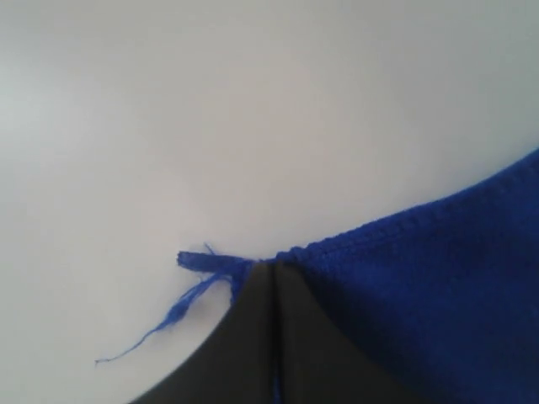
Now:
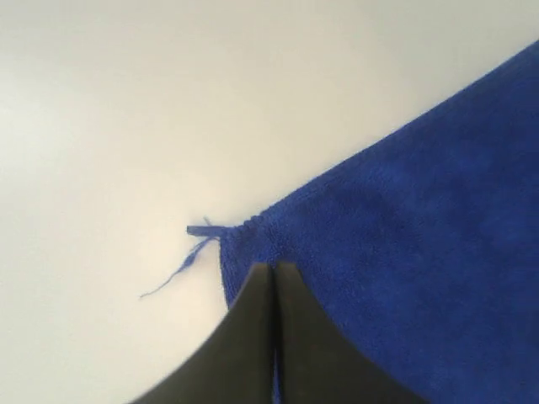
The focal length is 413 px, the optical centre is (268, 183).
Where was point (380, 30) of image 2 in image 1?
out of view
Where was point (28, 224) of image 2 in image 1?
out of view
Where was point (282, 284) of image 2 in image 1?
on the gripper
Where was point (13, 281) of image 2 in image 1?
out of view
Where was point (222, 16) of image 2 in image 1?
out of view
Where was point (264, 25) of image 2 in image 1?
out of view
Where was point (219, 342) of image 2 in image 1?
on the gripper
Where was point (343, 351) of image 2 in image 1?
on the gripper
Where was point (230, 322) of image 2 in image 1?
on the gripper
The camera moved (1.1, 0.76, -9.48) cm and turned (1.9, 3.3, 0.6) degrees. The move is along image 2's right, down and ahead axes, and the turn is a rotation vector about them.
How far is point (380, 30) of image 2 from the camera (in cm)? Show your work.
Same point in image 1: out of view, so can't triangulate
Depth ≈ 22.5 cm
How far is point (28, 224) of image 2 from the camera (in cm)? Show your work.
Same point in image 1: out of view, so can't triangulate
Depth ≈ 23.9 cm
